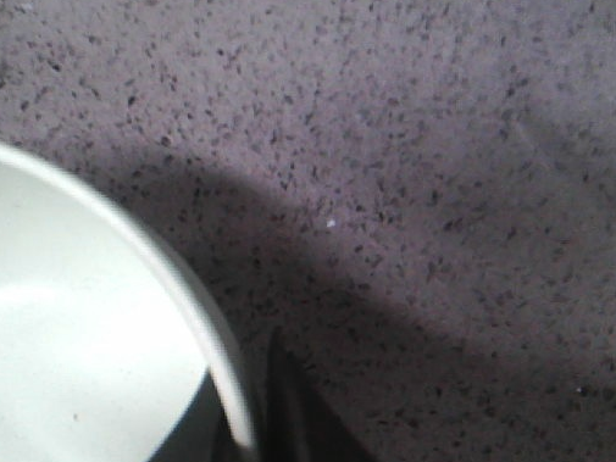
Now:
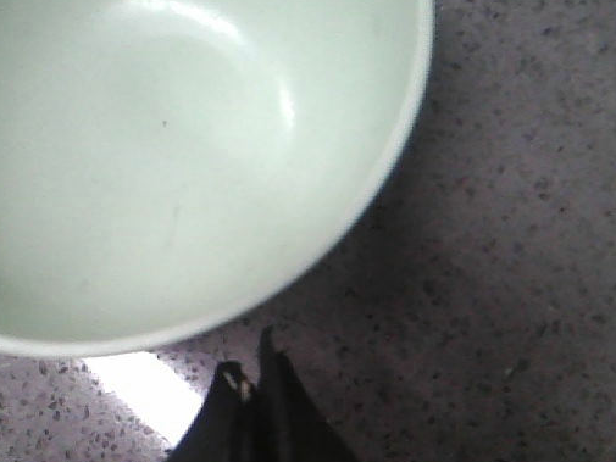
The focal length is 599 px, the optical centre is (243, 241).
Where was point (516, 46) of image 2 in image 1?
[421, 247]
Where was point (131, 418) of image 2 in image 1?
out of view
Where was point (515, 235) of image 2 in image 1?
[471, 461]
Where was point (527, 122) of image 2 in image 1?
[453, 330]
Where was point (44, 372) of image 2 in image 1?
out of view
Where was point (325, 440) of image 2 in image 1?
on the gripper
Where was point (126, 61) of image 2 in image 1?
[25, 368]
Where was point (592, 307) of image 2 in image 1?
out of view
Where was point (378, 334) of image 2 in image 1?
out of view
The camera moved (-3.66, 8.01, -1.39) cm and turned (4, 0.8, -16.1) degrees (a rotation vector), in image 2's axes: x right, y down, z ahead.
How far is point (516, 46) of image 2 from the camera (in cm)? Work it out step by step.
Match in image 1: (421, 247)
Lens distortion: small
Without the rotation = (421, 247) rotated by (-4, -0.8, 16.1) degrees = (399, 336)
Shift in y = 336 - 46 = 290 px
Pixels from centre = 336 - 241 = 95 px
Depth = (focal length * move down - pixels from centre * move ahead) / shift = (599 * 8.01 - 95 * (-1.39)) / 290 = (4797.99 - (-132.05)) / 290 = 4930.04 / 290 = 17.0 cm
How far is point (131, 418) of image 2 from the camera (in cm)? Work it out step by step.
Match in image 1: out of view, so can't triangulate
Estimated depth ~ 16.1 cm
